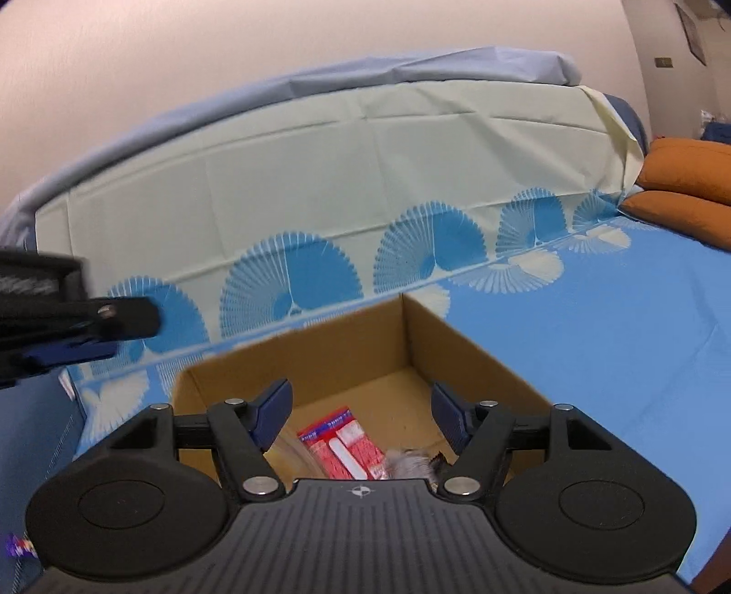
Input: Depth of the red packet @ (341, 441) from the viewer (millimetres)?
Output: Approximately 319 mm.
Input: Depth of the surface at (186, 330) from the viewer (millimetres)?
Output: About 560 mm from the camera.
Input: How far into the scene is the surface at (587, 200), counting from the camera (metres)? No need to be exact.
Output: It's 0.75 m away.
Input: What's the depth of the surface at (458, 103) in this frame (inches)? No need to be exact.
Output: Maybe 25 in.
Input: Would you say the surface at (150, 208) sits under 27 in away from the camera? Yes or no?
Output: yes
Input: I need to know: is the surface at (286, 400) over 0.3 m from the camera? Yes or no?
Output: no
